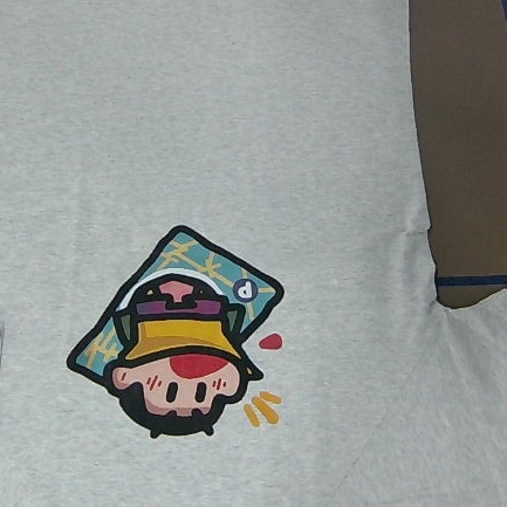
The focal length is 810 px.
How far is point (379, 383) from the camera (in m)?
0.800
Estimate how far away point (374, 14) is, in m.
0.984
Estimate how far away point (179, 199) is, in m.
0.874
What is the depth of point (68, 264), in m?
0.832
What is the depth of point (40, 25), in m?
0.959
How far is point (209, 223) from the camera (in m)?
0.860
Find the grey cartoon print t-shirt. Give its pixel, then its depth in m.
(184, 327), 0.811 m
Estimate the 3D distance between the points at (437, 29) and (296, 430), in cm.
50.5
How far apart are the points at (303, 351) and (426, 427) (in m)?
0.138
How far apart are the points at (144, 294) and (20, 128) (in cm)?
24.0
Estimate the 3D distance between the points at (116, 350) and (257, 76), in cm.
35.1
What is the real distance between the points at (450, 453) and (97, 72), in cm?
55.7
